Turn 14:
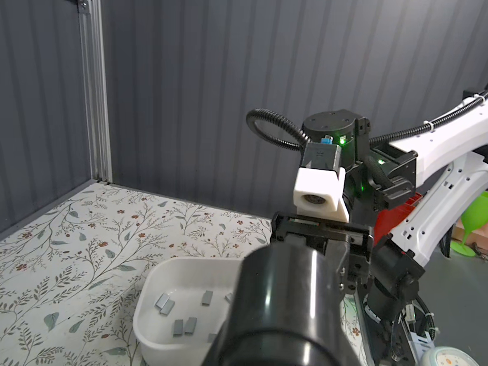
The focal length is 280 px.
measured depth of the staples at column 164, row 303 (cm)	50.0
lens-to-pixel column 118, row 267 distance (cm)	57.5
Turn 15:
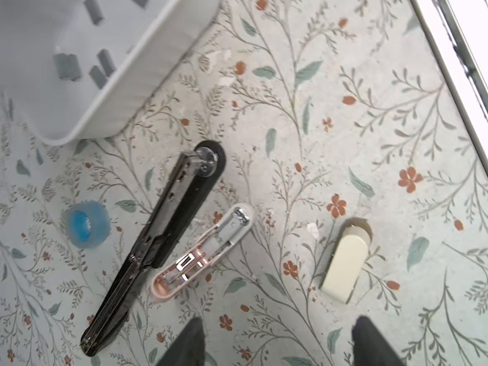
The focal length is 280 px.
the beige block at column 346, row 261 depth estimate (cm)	20.8
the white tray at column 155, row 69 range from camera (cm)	27.7
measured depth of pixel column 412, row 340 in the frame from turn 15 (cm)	22.7
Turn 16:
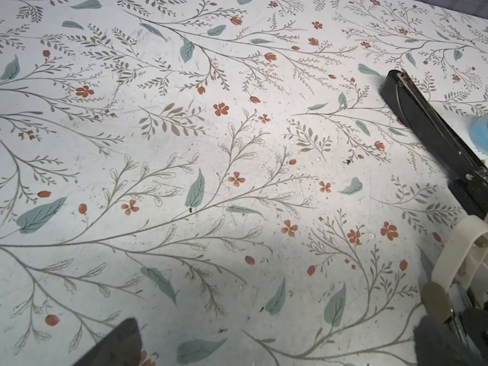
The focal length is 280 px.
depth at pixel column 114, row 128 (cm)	26.7
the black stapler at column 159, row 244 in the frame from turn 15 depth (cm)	30.8
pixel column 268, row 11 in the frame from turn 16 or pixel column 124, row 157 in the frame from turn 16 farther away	pixel column 268, row 11 in the frame from turn 16
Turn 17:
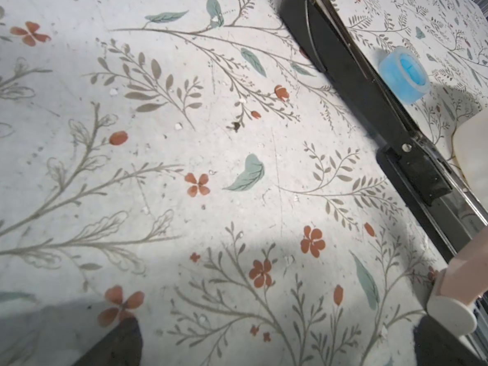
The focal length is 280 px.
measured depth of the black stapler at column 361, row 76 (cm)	18.9
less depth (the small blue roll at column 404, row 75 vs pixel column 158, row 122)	pixel column 158, row 122
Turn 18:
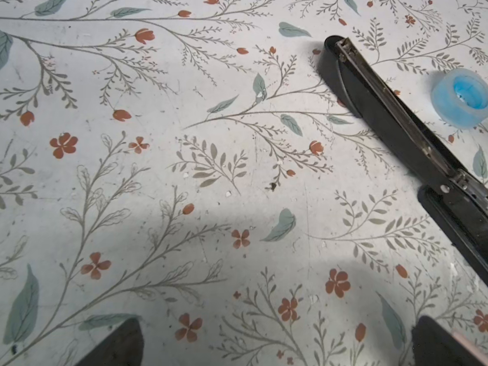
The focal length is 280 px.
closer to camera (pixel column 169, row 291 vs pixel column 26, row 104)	pixel column 169, row 291
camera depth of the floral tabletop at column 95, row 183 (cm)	19.0
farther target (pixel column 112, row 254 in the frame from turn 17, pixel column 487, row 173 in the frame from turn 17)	pixel column 487, row 173 in the frame from turn 17
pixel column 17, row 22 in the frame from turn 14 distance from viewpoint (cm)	58.3
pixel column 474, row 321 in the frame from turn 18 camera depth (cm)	17.2
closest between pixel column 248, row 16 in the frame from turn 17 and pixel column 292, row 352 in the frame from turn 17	pixel column 292, row 352 in the frame from turn 17
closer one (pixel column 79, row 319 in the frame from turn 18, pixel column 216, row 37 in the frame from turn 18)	pixel column 79, row 319 in the frame from turn 18
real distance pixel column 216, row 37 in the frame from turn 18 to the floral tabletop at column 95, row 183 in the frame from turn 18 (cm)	14.9
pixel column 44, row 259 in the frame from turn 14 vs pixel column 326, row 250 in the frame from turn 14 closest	pixel column 326, row 250 in the frame from turn 14
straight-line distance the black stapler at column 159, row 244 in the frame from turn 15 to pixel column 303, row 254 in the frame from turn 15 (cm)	15.1
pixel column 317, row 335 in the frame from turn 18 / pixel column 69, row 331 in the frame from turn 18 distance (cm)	13.6
